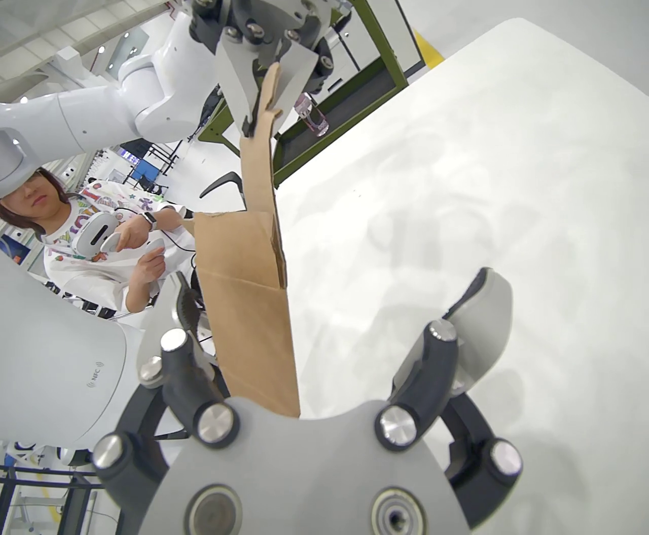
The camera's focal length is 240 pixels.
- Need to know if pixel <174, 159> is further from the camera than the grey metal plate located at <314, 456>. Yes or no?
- yes
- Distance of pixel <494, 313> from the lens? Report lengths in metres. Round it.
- 0.08 metres
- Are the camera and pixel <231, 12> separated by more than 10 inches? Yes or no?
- no
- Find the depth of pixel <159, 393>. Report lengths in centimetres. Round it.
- 7 centimetres
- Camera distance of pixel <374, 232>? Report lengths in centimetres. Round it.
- 37 centimetres
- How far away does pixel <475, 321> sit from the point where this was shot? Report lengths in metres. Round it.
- 0.08 metres
